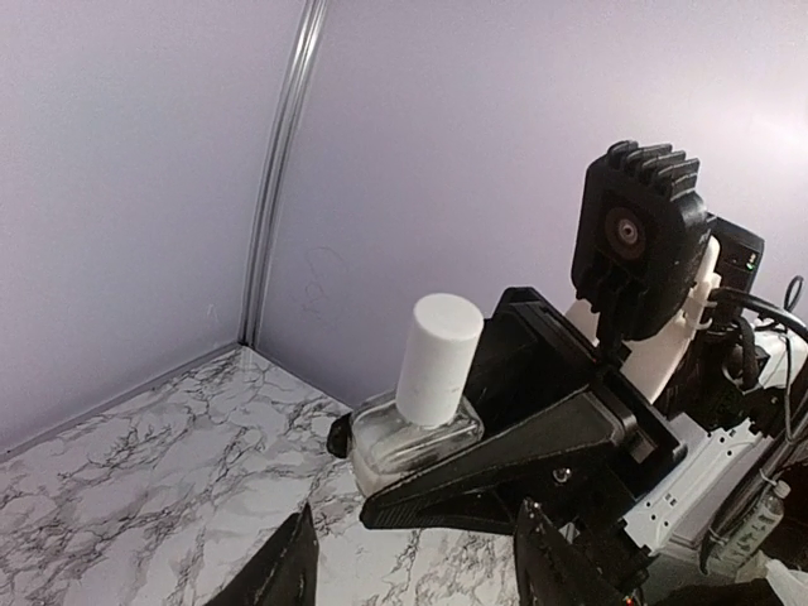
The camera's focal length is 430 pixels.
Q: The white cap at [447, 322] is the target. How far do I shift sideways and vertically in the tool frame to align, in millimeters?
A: 6 millimeters right / 47 millimeters up
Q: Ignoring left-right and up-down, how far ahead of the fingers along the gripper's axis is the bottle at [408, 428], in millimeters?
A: Approx. 24 millimeters
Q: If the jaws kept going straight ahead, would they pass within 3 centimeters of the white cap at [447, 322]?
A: No
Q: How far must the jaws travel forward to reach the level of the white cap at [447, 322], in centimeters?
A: Approx. 1.9 centimeters
